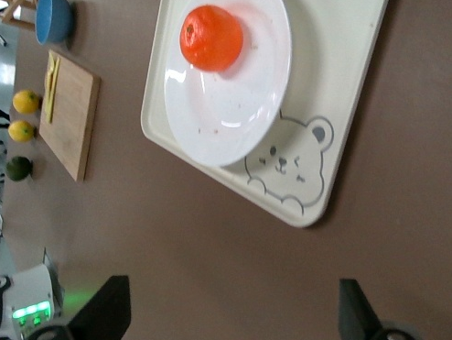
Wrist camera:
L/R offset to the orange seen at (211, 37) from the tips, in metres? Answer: left 0.040
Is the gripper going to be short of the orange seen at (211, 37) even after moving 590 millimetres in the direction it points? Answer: No.
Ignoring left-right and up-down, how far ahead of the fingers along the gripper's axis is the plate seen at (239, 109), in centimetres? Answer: 28.0
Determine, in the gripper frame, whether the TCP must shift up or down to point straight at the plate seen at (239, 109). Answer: up
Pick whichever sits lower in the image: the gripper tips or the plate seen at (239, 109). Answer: The gripper tips.
